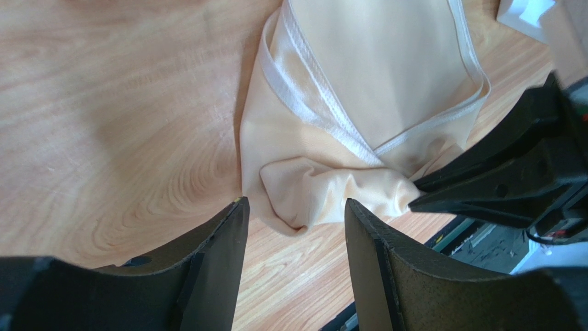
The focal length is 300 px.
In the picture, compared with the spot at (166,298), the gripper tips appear higher.
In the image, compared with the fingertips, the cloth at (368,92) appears higher.
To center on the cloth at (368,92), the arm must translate right.
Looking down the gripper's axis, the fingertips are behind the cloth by 109 mm.
